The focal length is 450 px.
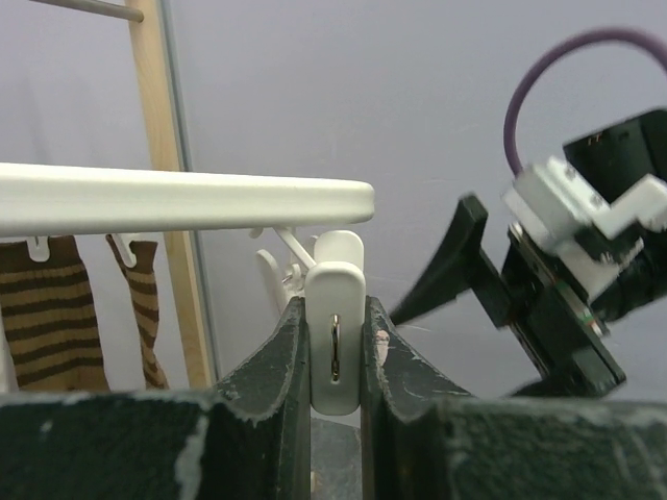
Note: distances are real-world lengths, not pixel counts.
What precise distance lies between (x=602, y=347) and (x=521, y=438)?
9.07 inches

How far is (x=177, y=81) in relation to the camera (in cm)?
65.1

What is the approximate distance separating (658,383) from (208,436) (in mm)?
672

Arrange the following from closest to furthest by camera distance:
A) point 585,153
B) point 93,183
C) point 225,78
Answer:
point 93,183
point 585,153
point 225,78

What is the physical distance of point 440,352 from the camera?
2.078 ft

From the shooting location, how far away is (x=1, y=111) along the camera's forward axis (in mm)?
466

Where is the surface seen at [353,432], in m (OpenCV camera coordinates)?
(0.031, 0.276, 0.676)

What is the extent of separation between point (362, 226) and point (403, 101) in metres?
0.172

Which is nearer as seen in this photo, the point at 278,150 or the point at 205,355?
the point at 205,355

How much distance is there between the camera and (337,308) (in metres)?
0.113

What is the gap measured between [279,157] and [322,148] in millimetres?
67

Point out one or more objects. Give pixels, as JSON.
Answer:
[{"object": "barred hanger", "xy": [125, 198]}]

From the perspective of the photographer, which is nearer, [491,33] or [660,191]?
[660,191]

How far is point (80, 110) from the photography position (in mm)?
547

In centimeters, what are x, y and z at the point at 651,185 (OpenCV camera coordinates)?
(13.6, -2.7, 18.7)

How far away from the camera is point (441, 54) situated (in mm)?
515

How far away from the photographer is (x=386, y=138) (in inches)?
22.42

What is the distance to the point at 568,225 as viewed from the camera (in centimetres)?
20.3
